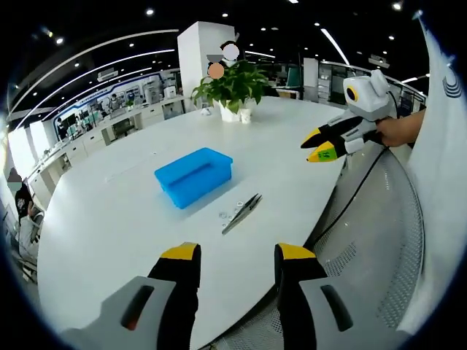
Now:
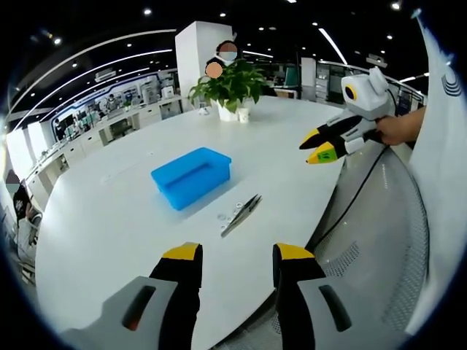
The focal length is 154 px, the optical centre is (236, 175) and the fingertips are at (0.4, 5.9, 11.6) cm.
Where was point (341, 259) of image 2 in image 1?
[339, 259]
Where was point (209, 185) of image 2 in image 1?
[211, 184]
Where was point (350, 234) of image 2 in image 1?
[349, 234]
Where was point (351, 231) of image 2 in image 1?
[350, 231]
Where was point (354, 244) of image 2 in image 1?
[352, 244]
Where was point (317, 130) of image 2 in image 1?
[318, 129]
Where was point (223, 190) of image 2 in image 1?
[225, 189]
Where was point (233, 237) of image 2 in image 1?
[234, 234]
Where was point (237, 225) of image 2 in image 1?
[238, 223]
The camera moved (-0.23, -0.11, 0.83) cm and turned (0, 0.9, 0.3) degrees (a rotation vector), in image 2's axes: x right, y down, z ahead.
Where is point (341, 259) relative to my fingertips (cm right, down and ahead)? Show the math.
In image 1: (339, 259)
Lens distortion: too large to triangulate
Estimated depth ≈ 17.3 cm
Right of the camera ≈ 16.7 cm
Down from the camera ≈ 13.3 cm
From the fingertips = (right, down, depth) - fingertips = (16.7, 13.3, 17.3) - (0.4, 5.9, 11.6) = (16.3, 7.4, 5.7) cm
Between the fingers? no
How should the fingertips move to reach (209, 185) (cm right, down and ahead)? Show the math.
In image 1: (211, 184)
Lens distortion: small
With the camera's turn undone = (211, 184) rotated by (0, -0.9, -0.3) degrees = (209, 184)
Parallax in y = 184 - 185 = -1 px, too small to triangulate
Estimated depth ≈ 33.7 cm
Right of the camera = (x - centre x) × depth / focal length = (209 - 236) × 33.7 / 154 = -5.9 cm
Down from the camera = (y - centre y) × depth / focal length = (185 - 175) × 33.7 / 154 = 2.2 cm
From the fingertips = (right, down, depth) - fingertips = (-5.9, 2.2, 33.7) - (0.4, 5.9, 11.6) = (-6.3, -3.7, 22.1) cm
Between the fingers? no
